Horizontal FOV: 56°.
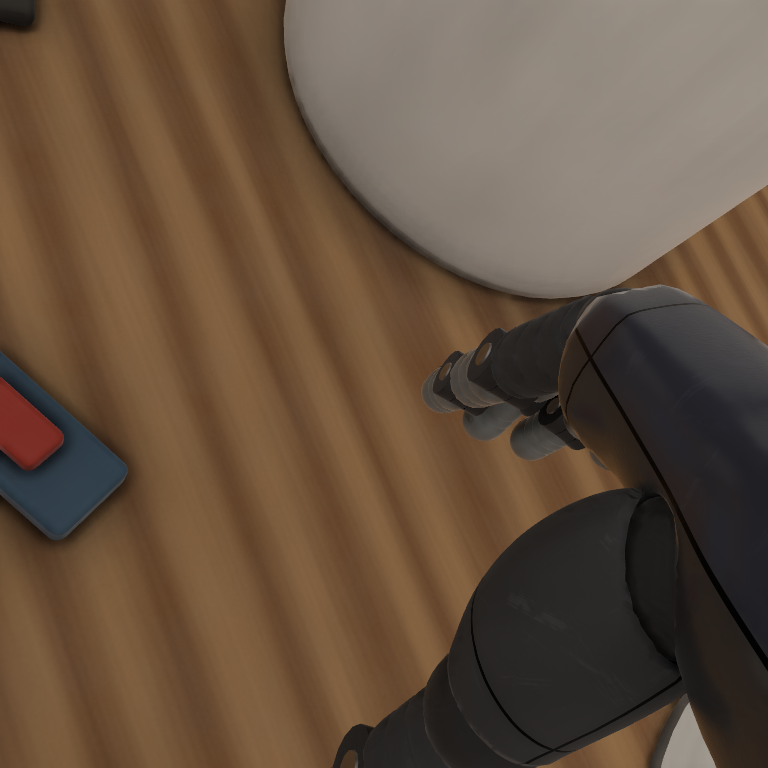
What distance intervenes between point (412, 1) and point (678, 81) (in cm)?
14.2

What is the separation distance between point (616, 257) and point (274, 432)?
25.5cm

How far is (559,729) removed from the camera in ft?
0.335

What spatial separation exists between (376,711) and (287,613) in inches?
2.71

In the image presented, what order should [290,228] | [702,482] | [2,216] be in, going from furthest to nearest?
[290,228], [2,216], [702,482]

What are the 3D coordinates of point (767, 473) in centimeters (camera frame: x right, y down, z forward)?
(4.4, 1.0, 8.2)

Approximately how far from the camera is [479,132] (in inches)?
15.61

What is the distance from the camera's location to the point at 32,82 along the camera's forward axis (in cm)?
41.6

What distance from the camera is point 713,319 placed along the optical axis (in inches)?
4.63

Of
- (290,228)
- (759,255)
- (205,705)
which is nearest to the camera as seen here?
(205,705)

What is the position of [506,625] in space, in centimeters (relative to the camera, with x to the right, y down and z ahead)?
(1.8, 3.5, 10.2)

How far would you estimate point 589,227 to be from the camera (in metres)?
0.437

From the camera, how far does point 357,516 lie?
1.330ft

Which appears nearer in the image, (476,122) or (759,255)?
(476,122)

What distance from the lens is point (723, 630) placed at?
0.248 ft

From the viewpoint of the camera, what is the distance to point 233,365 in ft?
1.332

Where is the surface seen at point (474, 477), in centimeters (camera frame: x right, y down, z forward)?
(5.7, 5.9, 44.9)

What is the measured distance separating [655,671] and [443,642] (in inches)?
12.87

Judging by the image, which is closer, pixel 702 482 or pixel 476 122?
pixel 702 482

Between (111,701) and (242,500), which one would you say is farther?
(242,500)

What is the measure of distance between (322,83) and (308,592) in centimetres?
31.2

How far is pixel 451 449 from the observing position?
1.474ft

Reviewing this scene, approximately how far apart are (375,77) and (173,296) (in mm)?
173
